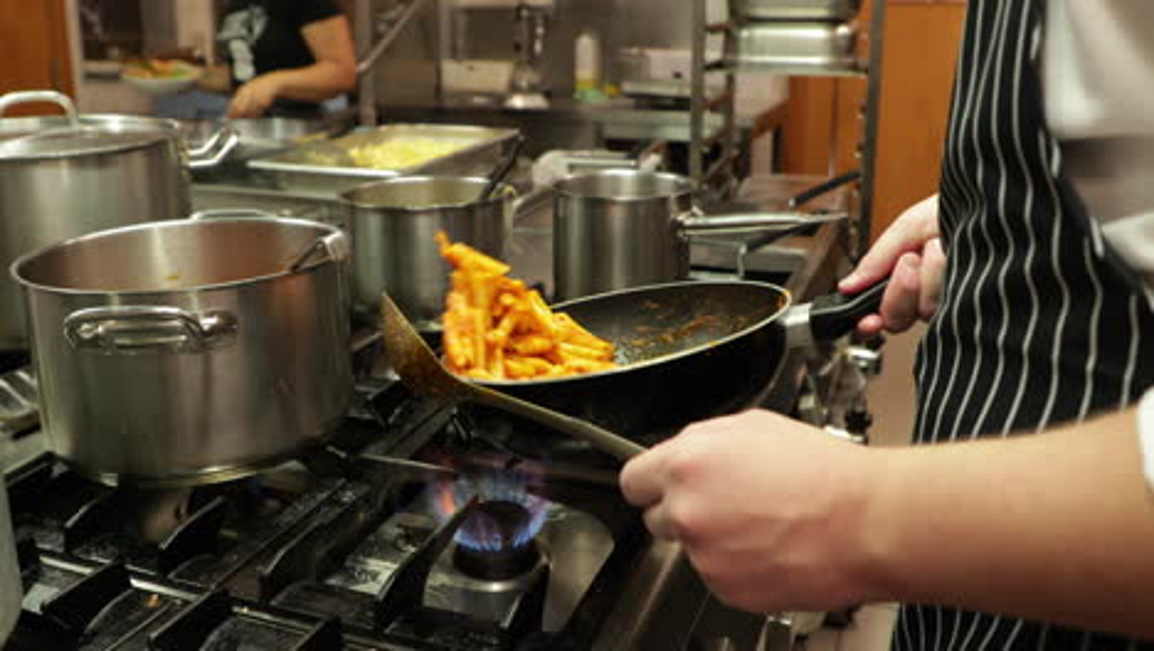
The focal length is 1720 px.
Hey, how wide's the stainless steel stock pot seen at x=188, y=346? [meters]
0.26m

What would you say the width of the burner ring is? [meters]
0.07m

